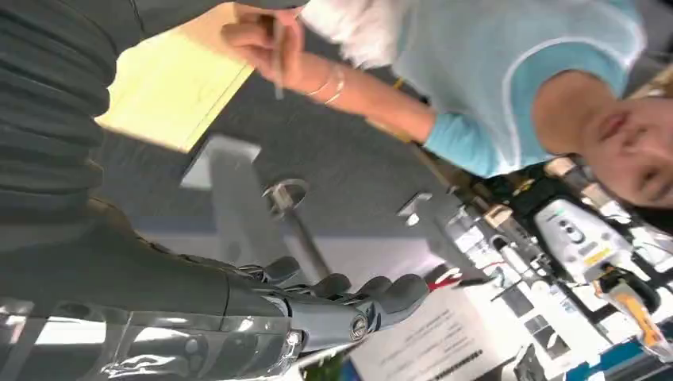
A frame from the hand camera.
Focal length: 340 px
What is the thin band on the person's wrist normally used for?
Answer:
Worn as jewellery
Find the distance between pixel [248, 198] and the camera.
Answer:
Approx. 148 cm.
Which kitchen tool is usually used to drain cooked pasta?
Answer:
A colander
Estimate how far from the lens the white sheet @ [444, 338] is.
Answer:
Approx. 686 cm.
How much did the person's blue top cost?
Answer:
The photo doesn't show what the top cost, so I can't tell.
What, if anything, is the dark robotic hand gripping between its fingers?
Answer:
Nothing that can be seen
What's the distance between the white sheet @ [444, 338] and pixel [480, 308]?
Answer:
Approx. 95 cm.
